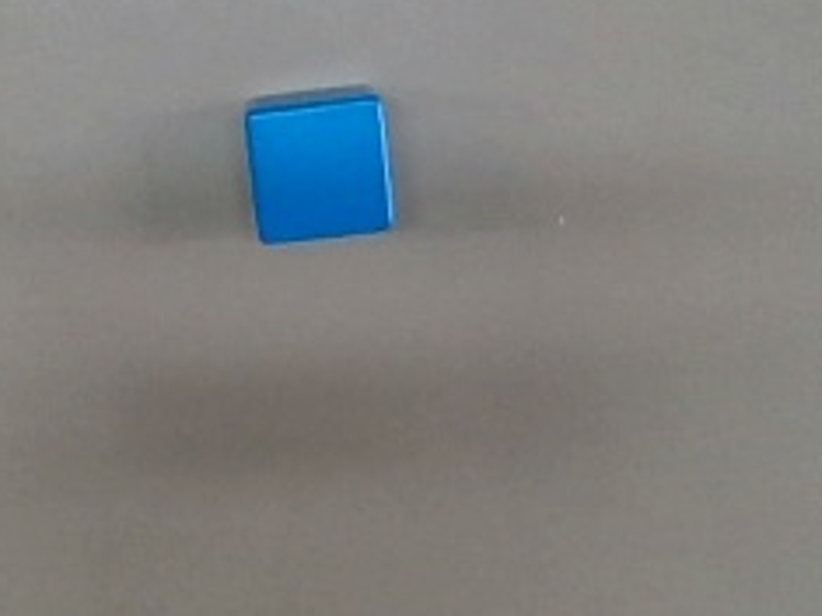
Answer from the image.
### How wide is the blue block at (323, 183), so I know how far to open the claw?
48 mm

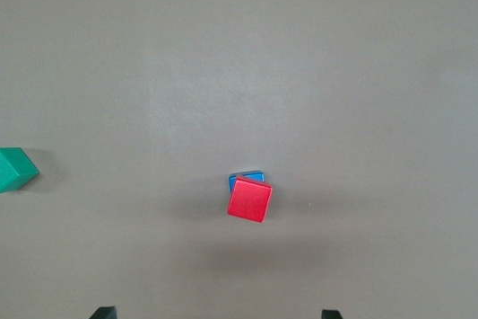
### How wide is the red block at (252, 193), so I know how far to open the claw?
50 mm

